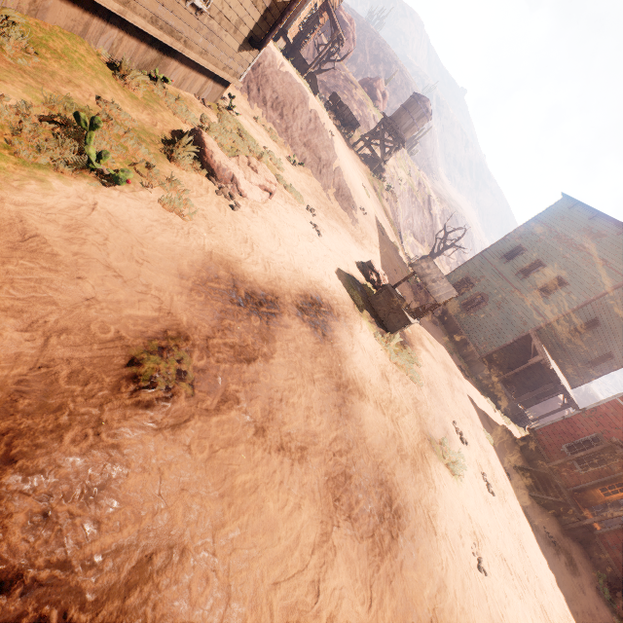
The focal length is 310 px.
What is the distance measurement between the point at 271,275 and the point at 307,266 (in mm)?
2086

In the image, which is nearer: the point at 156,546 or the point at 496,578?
the point at 156,546

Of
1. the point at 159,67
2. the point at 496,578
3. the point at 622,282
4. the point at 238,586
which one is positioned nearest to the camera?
the point at 238,586

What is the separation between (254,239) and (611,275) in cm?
1990

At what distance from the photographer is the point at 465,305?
2203 cm

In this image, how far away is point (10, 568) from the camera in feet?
5.50

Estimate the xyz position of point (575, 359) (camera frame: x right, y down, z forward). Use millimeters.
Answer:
(16717, 3048, 19703)

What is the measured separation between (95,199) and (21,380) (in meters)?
2.40

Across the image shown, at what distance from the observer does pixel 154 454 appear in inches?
101

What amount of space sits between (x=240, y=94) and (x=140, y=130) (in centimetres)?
1069

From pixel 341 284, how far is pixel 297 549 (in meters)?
7.05

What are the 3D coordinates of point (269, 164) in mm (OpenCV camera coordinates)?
(-1496, -5177, 11008)

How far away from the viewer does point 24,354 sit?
2275 millimetres

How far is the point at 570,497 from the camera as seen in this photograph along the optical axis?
43.1 ft

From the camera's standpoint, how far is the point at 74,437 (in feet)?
7.30

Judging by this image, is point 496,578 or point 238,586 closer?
point 238,586

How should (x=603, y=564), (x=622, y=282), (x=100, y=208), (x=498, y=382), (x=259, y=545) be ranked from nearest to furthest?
(x=259, y=545) < (x=100, y=208) < (x=603, y=564) < (x=622, y=282) < (x=498, y=382)

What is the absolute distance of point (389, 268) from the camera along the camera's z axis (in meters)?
17.4

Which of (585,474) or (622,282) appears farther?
(622,282)

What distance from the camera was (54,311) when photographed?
2.61m

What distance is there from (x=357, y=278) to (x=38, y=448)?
10.1 meters

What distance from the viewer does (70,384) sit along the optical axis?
2391mm

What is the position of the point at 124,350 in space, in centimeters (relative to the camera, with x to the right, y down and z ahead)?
(-173, 36, 288)
